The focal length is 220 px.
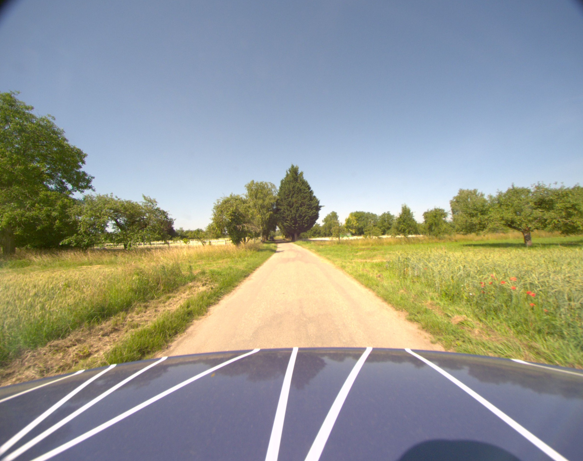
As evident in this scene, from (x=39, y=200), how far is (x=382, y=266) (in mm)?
25620

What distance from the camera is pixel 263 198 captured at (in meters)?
50.7

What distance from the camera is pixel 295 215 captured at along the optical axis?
158ft

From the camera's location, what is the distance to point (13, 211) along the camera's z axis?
16571 mm

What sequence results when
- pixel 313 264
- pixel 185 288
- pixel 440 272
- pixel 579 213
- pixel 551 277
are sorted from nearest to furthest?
pixel 551 277, pixel 440 272, pixel 185 288, pixel 313 264, pixel 579 213

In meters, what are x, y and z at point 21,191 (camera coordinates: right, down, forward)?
(-22.69, -3.24, 18.96)

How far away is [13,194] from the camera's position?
17.5 metres

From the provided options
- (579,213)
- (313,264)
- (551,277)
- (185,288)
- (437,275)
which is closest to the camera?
(551,277)

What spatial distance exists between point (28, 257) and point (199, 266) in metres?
14.9

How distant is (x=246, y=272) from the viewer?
30.1ft

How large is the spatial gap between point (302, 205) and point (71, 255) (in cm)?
3884

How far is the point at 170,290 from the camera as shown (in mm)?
6026

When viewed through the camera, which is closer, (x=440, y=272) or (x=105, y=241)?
(x=440, y=272)

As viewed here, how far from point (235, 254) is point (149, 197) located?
9.92 meters

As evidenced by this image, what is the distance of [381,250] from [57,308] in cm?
1953

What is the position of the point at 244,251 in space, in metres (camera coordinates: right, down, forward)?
(-4.47, 1.99, 20.89)

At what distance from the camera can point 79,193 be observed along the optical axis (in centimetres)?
2270

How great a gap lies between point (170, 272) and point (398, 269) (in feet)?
23.5

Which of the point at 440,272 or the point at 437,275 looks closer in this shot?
the point at 437,275

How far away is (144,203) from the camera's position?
20.7 metres

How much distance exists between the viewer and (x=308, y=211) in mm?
49441

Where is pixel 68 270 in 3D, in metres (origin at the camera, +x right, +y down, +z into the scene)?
(-14.87, 2.66, 14.78)

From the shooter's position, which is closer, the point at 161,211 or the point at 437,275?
the point at 437,275
